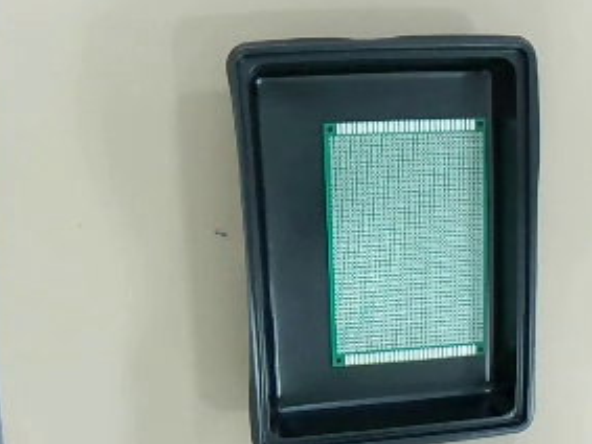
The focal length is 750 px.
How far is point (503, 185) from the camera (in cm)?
34.5
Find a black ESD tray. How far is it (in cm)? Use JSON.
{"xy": [312, 407], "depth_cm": 37.5}
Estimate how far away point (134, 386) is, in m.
0.37
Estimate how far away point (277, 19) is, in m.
0.33
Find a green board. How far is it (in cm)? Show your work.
Pixel: (404, 181)
Opposite edges: (404, 120), (413, 360)
Span in the image = √((413 − 404)² + (360 − 120)²) = 240 px
Actual span ≈ 11.9 cm
Distance = focal length × actual span / span in the image = 750 × 11.9 / 240 = 37.2 cm
